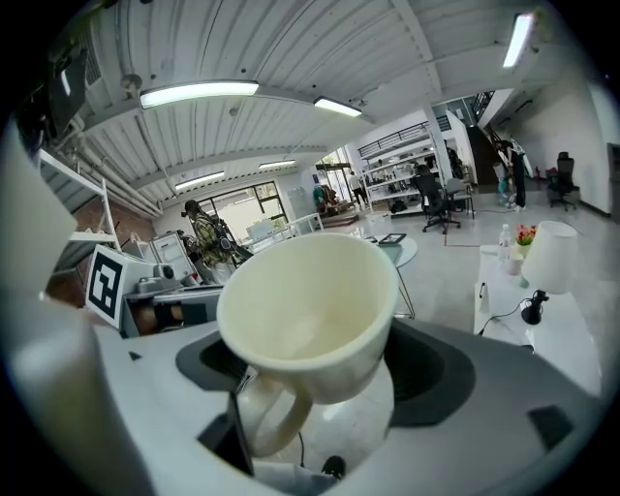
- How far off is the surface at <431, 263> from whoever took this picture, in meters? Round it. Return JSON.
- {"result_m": 1.5}
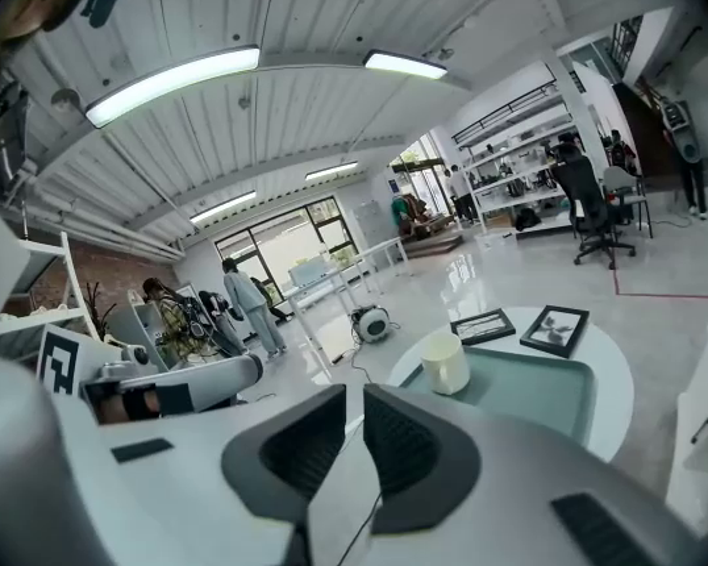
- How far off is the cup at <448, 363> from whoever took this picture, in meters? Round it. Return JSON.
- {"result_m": 0.3}
